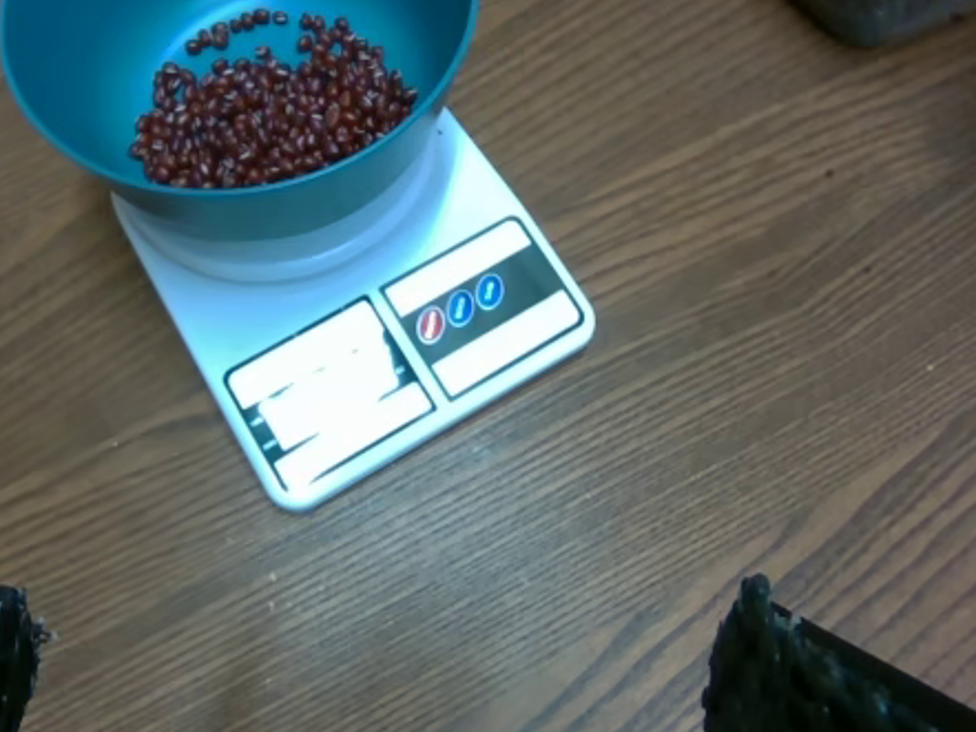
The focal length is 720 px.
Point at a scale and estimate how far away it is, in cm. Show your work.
Location: (361, 337)
Edge pixels: (197, 361), (505, 186)
Apparent size = √((505 − 197)² + (361 − 186)²) = 354 px
Actual size ≈ 15.0 cm
Distance = focal length × actual size ÷ apparent size = 720 × 15.0 ÷ 354 = 30.5 cm
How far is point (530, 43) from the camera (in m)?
0.37
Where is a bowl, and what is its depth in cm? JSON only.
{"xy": [96, 29], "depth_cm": 28.7}
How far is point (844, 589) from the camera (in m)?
0.27
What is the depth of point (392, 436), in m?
0.28
